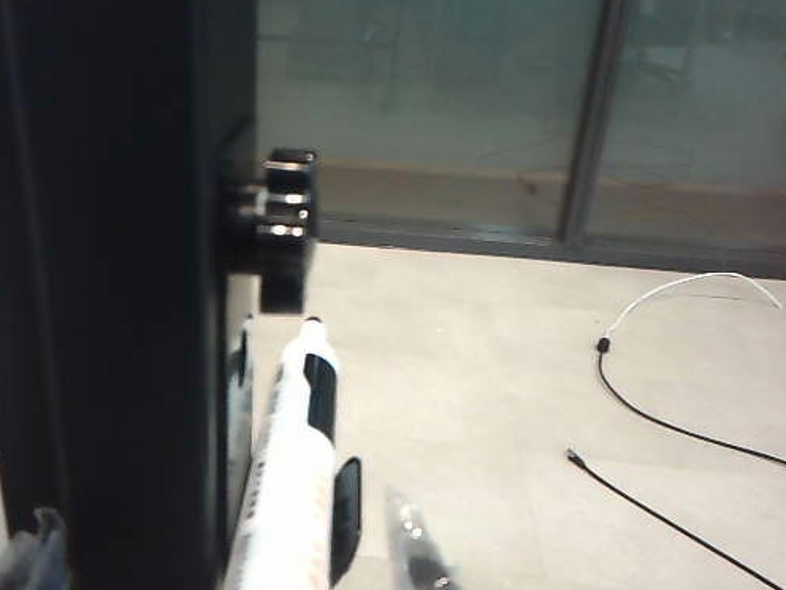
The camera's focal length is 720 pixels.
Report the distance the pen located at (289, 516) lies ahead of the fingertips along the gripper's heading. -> about 0.4 inches
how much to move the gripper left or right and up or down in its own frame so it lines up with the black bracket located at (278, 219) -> 0.3 inches right, then 1.6 inches up
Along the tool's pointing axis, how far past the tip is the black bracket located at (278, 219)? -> about 0.6 inches
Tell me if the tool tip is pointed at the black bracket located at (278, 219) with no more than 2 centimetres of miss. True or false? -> false
